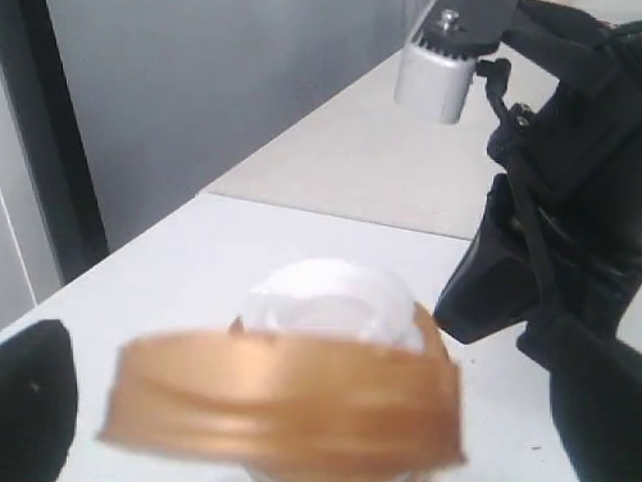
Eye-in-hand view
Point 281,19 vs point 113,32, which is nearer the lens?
point 113,32
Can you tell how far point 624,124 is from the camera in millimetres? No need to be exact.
204 millimeters
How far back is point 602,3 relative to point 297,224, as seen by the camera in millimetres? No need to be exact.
797 millimeters
